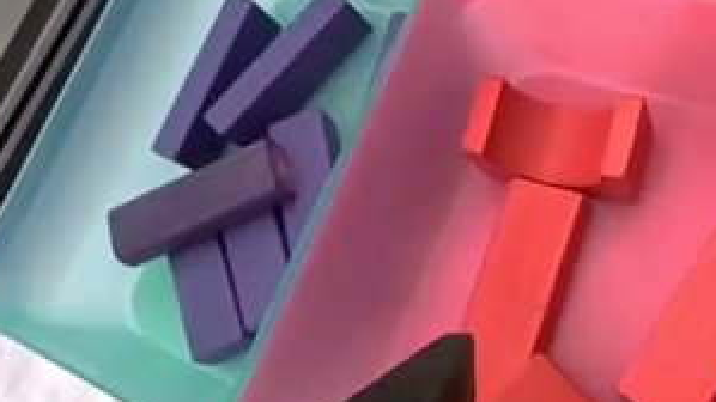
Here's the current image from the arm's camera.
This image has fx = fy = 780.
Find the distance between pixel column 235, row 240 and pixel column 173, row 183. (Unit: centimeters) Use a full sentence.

Measured in 3D, the distance from pixel column 235, row 240 to pixel column 173, row 183 is 3.4 cm.

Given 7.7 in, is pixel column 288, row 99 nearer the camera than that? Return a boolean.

False

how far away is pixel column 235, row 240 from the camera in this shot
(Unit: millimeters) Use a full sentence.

The distance from the camera to pixel column 235, row 240 is 325 mm.

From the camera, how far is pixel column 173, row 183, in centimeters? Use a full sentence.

Pixel column 173, row 183 lies at roughly 33.1 cm from the camera.

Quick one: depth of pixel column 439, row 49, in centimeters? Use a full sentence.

The depth of pixel column 439, row 49 is 26.8 cm.

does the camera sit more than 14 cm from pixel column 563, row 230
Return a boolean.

True

